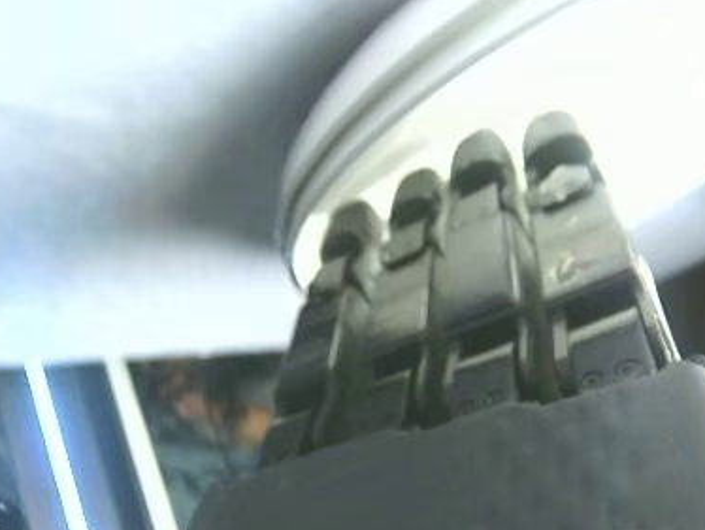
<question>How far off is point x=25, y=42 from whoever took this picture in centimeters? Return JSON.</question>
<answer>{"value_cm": 14.0}</answer>
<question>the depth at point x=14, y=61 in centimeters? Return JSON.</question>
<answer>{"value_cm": 14.3}</answer>
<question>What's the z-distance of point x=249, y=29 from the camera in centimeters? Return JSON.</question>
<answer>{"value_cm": 16.2}</answer>
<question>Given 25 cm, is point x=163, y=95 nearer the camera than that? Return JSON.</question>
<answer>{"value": true}</answer>
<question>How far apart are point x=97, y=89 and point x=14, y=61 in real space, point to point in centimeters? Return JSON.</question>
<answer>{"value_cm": 2.1}</answer>
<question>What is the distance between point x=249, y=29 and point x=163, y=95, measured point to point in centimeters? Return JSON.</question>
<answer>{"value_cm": 2.9}</answer>
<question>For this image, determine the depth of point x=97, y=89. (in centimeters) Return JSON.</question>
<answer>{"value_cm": 16.0}</answer>
